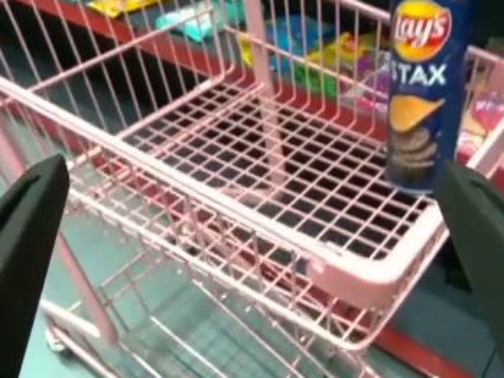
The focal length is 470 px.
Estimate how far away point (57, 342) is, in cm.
93.5
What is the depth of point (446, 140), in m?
0.42
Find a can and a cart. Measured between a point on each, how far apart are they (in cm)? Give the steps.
Can: at (433, 72), depth ~ 38.6 cm
Cart: at (364, 267), depth ~ 24.5 cm
Offset across the image ~ 17.2 cm
Depth offset = 38.6 - 24.5 = 14.1 cm
Distance = sqrt(offset across the image**2 + depth offset**2) = sqrt(17.2**2 + 14.1**2) = 22.2 cm
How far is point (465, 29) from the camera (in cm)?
36.5
